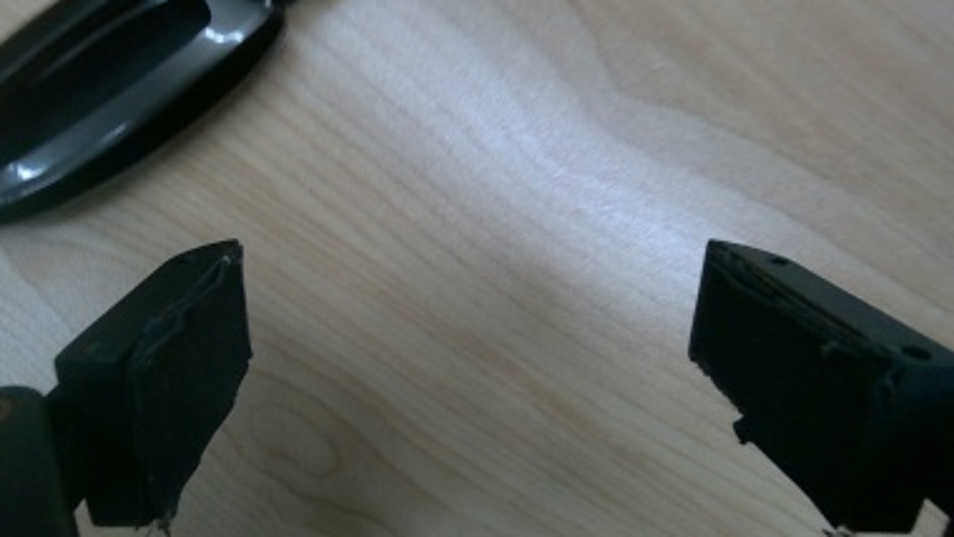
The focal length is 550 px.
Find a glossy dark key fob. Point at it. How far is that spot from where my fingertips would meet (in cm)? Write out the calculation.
Where the fingertips would meet: at (464, 267), depth ~ 11.2 cm
Glossy dark key fob: at (94, 84), depth ~ 12.1 cm
Forward = object depth - fingertip depth = 12.1 - 11.2 = 0.9 cm
Right of the fingertips ~ -8.2 cm
Down from the fingertips ~ -4.0 cm
Distance = sqrt(forward**2 + right**2 + down**2) = sqrt(0.9**2 + (-8.2)**2 + (-4.0)**2) = 9.2 cm
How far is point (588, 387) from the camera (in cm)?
13.9
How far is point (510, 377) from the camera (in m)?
0.139
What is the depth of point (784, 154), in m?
0.142
